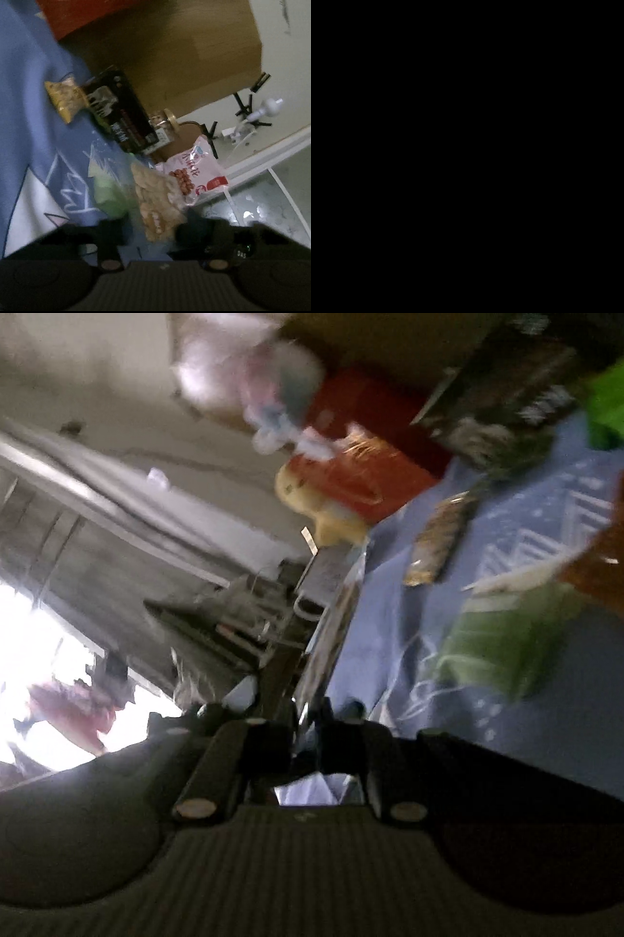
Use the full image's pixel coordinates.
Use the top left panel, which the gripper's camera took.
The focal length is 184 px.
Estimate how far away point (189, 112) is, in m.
0.60
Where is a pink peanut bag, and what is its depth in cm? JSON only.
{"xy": [194, 173], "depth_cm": 64.9}
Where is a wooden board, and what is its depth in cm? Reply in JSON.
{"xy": [165, 49], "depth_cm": 42.8}
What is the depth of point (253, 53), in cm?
46.5
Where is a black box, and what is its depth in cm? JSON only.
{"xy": [121, 115], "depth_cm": 34.5}
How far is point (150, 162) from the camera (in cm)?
60.9
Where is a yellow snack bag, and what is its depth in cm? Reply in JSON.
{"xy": [65, 100], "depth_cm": 19.5}
